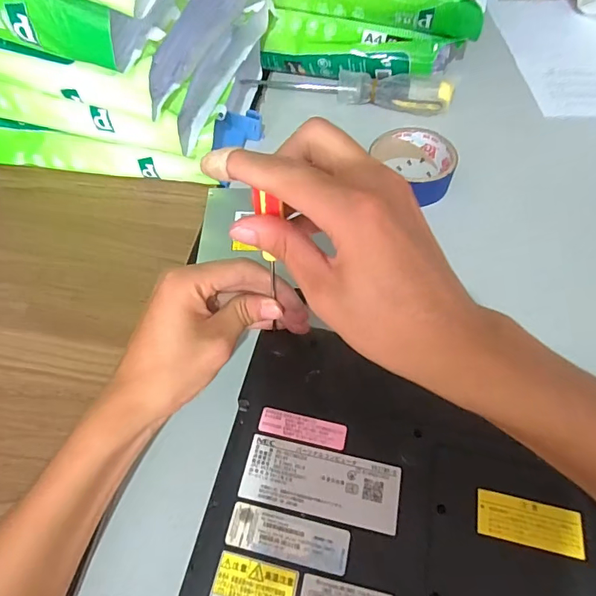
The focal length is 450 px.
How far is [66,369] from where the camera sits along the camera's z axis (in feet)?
1.178

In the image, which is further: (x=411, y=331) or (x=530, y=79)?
(x=530, y=79)

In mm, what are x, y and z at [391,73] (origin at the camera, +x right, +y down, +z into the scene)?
(114, -273, 544)

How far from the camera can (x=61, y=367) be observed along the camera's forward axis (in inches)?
14.21

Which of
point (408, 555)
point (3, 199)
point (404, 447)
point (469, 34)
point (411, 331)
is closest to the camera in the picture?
point (411, 331)

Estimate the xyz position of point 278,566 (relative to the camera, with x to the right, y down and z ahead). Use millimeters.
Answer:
(-11, 150, 250)

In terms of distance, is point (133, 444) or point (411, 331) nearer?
point (411, 331)

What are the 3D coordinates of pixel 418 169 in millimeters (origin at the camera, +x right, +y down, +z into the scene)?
(133, -141, 491)

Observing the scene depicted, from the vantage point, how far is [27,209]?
463 millimetres

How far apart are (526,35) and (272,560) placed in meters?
0.753

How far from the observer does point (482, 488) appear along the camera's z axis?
27.6 cm

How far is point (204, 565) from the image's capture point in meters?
0.253

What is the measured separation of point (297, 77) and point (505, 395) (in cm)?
51.4

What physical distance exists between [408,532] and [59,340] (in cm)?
30.4

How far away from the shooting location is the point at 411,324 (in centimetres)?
19.5

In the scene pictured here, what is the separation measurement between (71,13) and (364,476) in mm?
361

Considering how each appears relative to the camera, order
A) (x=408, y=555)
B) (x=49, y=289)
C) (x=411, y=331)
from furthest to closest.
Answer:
(x=49, y=289) → (x=408, y=555) → (x=411, y=331)

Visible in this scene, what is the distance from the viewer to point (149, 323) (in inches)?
10.56

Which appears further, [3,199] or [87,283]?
[3,199]

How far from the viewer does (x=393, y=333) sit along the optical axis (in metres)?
0.200

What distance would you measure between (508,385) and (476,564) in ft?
0.404

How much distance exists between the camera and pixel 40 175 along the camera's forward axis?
494mm

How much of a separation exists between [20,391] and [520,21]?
811 mm
